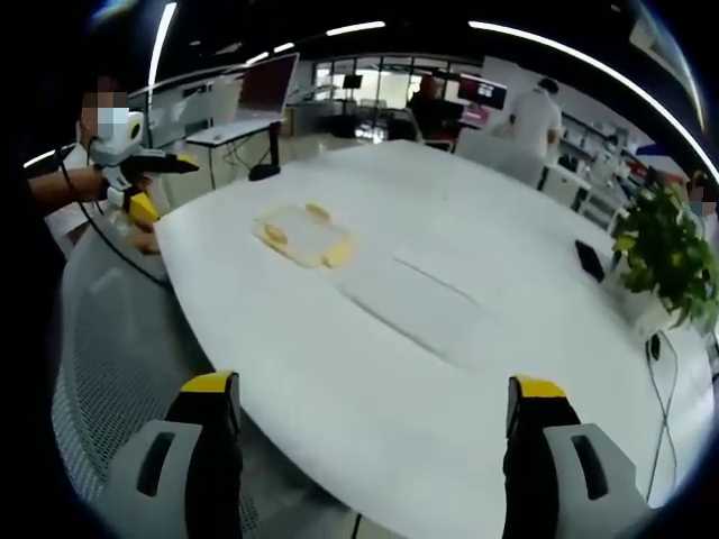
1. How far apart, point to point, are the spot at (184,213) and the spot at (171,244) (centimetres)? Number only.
13.4
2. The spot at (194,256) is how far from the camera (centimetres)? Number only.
33.3
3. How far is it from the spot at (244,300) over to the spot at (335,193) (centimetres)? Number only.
33.6
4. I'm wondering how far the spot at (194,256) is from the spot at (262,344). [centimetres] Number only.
23.3
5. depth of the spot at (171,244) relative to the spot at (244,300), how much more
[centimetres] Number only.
7.3
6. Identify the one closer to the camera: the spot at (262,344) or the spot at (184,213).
spot at (262,344)
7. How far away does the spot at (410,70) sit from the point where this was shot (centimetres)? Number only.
355.7
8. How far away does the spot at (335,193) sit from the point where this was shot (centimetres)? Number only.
52.1
